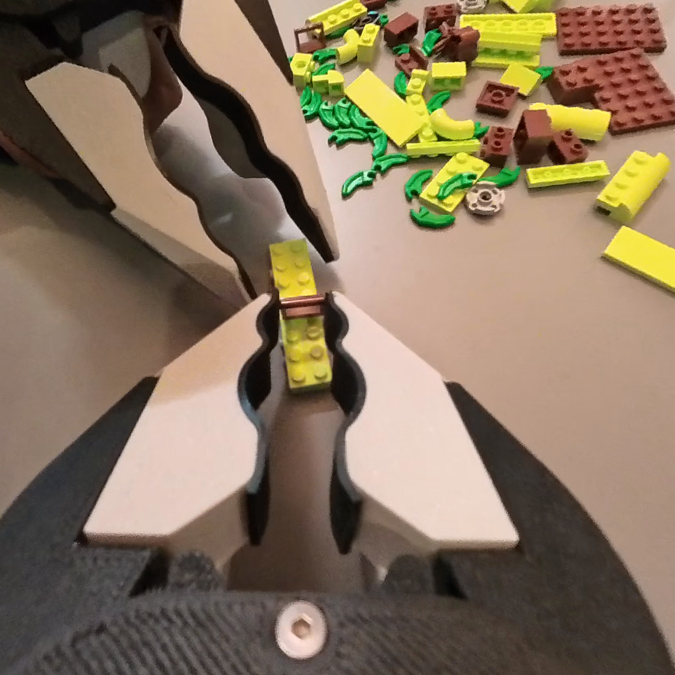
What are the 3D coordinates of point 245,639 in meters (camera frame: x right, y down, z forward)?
(-0.011, 0.034, 0.049)

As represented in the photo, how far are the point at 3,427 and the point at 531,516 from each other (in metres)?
0.190

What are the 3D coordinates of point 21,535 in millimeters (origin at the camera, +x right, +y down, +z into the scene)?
(-47, 29, 60)

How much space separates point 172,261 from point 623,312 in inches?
6.66

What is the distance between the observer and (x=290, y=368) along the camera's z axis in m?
0.158

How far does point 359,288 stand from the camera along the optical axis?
0.182 m

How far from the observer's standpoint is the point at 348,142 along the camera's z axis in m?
0.212

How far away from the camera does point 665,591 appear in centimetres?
13.8

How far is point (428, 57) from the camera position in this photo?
9.16 inches

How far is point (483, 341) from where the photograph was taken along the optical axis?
171mm

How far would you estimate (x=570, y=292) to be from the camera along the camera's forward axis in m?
0.177

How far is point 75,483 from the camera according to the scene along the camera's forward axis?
0.068 m

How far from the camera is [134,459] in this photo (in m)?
0.073

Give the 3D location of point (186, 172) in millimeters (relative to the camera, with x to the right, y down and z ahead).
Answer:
(-78, -84, 210)
